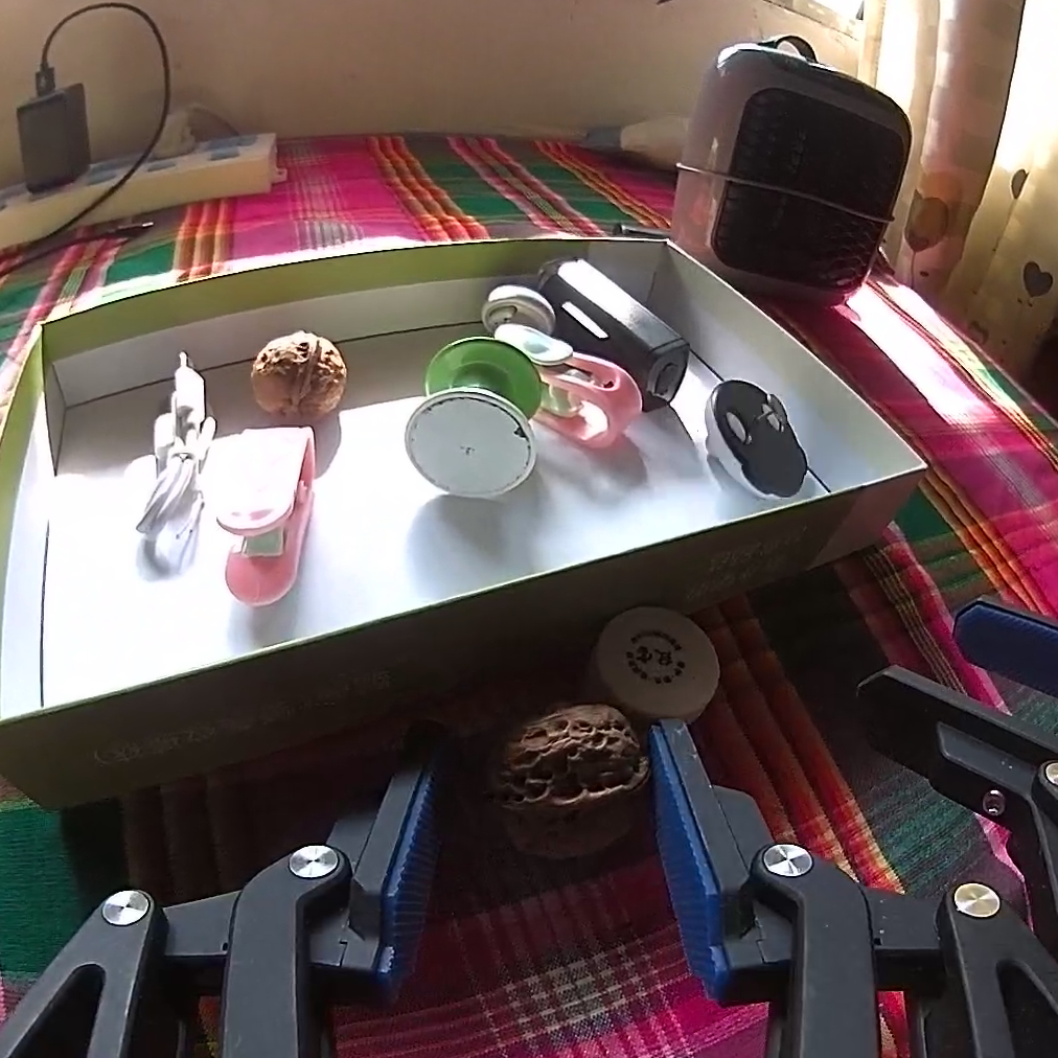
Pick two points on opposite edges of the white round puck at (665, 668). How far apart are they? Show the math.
Actual size: about 2.7 cm
Edge pixels: (600, 633), (713, 694)
Size in the image = sqrt((713 - 600)^2 + (694 - 633)^2) = 128 px
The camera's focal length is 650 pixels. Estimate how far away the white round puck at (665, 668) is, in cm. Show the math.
Distance = focal length * actual size / size in the image = 650 * 2.7 / 128 = 13.7 cm
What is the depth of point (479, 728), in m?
0.135
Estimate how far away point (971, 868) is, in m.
0.127
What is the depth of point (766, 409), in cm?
18.7
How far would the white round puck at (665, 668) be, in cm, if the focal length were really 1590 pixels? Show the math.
Distance = focal length * actual size / size in the image = 1590 * 2.7 / 128 = 33.5 cm
